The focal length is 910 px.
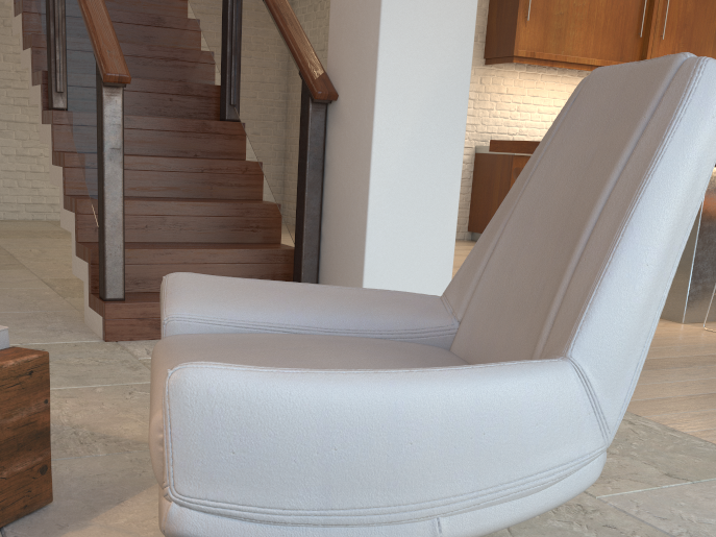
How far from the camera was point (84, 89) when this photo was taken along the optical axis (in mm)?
4043

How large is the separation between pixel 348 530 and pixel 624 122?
0.89 m

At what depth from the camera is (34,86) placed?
4.83 m

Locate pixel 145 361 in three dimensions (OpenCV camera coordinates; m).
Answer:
(-0.81, 0.35, 3.41)

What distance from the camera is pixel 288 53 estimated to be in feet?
14.2

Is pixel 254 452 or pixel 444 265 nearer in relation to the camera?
pixel 254 452

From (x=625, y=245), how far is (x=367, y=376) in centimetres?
51

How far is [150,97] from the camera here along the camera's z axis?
194 inches

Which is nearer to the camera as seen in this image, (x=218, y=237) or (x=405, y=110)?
(x=405, y=110)

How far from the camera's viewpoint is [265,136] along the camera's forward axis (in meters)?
4.58

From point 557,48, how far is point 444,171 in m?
5.49

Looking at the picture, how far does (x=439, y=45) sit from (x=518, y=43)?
5123 millimetres

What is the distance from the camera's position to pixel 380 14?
372cm

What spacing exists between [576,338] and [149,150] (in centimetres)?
361

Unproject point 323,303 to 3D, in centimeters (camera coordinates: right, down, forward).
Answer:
(-8, 8, 204)

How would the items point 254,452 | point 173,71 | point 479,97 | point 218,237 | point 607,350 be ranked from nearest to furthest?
point 254,452, point 607,350, point 218,237, point 173,71, point 479,97

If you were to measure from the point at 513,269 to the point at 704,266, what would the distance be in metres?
3.55

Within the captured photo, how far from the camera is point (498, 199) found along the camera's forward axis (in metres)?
8.89

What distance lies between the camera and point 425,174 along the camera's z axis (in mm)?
3918

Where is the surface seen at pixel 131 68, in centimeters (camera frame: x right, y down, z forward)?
(-123, -107, 511)

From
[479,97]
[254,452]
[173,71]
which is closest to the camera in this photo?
[254,452]

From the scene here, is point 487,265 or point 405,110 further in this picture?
point 405,110

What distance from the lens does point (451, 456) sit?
1284 millimetres
